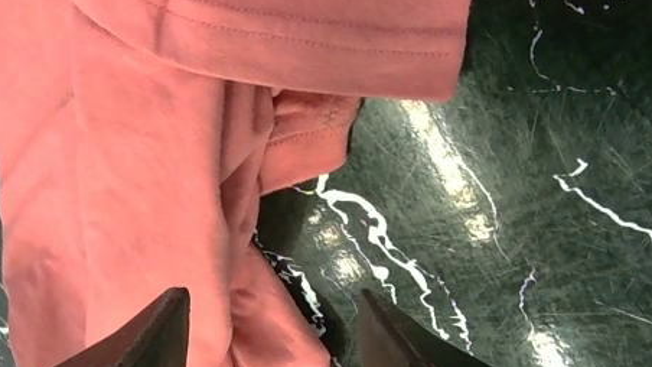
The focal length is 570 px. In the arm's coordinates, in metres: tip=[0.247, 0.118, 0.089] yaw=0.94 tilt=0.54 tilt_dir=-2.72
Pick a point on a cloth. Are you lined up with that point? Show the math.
Cloth: pixel (149, 6)
Going straight down, the gripper lands at: (374, 171)
Offset right in the picture ≈ -0.066 m
Offset up in the picture ≈ 0.058 m
Picture right, in the arm's axes = (cos(yaw), sin(yaw)) = (cos(0.94), sin(0.94)) = (0.590, 0.808)
Picture up, in the arm's axes = (-sin(yaw), cos(yaw)) = (-0.808, 0.590)
Move = offset right × picture right + offset up × picture up = -0.066 × (0.590, 0.808) + 0.058 × (-0.808, 0.590) = (-0.086, -0.019) m
New position = tip + move = (0.247, 0.118) + (-0.086, -0.019) = (0.161, 0.099) m
Length of the move = √((-0.086)² + (-0.019)²) = 0.088 m
Lined up (within 0.02 m)? 0.088 ≥ 0.02, so no
